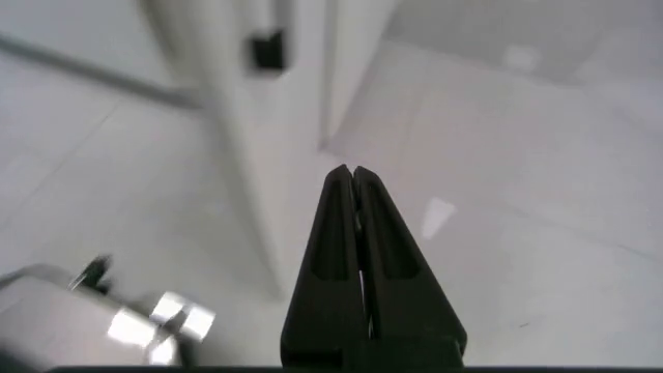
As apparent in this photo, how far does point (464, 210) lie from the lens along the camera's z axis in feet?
2.702

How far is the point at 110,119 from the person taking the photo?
91.6cm

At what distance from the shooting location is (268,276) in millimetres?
725

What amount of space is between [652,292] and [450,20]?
881 mm

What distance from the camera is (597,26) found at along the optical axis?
92.3cm

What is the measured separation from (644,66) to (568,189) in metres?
0.613

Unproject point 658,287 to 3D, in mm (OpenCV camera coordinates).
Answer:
(742, 226, 755)

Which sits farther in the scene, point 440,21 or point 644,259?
point 440,21

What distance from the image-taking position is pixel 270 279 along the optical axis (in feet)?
2.379

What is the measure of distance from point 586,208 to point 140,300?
106.7cm

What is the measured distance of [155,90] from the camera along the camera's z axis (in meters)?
0.974

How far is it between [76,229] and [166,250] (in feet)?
0.738

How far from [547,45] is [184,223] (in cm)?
114.6

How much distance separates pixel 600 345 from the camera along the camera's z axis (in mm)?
690

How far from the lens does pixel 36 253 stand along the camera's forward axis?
2.418 feet

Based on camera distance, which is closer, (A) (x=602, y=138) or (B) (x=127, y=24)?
(B) (x=127, y=24)

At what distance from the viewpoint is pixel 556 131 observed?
3.132 feet

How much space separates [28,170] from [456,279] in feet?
3.515

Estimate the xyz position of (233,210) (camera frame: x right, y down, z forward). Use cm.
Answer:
(-22.9, 5.6, 79.9)

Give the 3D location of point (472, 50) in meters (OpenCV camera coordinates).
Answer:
(0.464, -0.447, 1.088)
